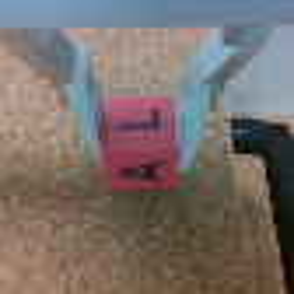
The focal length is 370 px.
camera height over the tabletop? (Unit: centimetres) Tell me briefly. It's 18.2 cm up.
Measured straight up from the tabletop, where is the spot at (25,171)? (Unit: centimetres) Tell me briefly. Its height is 0.0 cm.
